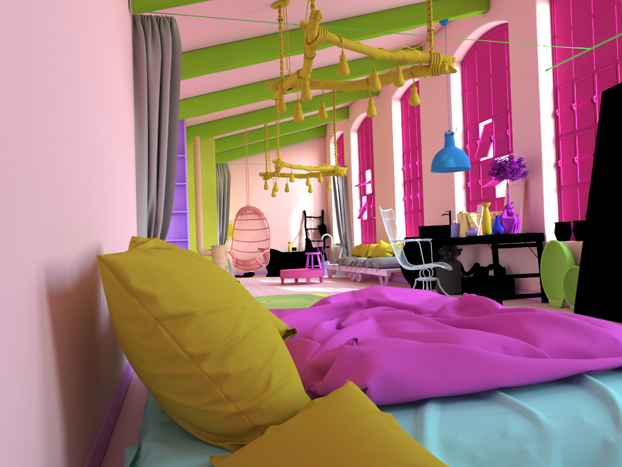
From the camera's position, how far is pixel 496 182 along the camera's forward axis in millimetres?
7332

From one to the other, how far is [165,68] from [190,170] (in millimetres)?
6773

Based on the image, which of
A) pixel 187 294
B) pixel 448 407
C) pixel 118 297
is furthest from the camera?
pixel 448 407

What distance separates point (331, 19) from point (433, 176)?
3.38 metres

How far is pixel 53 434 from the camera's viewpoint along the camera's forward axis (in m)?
1.30

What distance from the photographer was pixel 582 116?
5965mm

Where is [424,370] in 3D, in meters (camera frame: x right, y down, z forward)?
(0.37, 0.42, 1.75)

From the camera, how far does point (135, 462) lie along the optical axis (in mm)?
1598

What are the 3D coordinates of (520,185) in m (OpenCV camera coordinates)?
(2.56, -0.66, 6.59)

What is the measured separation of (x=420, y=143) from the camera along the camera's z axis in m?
9.90

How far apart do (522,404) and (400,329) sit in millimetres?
674

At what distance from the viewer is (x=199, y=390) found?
1415 mm

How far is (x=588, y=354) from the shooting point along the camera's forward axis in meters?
2.06

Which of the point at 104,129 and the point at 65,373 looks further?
the point at 104,129

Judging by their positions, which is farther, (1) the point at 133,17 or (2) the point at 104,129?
(1) the point at 133,17

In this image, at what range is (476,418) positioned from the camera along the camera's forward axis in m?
1.64

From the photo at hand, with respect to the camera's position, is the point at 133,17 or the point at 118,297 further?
the point at 133,17

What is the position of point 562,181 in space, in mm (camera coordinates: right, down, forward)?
(2942, -679, 6293)

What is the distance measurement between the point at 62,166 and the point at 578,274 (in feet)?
16.8

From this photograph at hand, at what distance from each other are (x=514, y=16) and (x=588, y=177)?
91.3 inches

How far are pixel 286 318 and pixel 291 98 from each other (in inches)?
331

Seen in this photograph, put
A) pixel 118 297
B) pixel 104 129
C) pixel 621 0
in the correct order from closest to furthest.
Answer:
pixel 118 297 < pixel 104 129 < pixel 621 0

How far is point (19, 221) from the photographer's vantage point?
107 centimetres
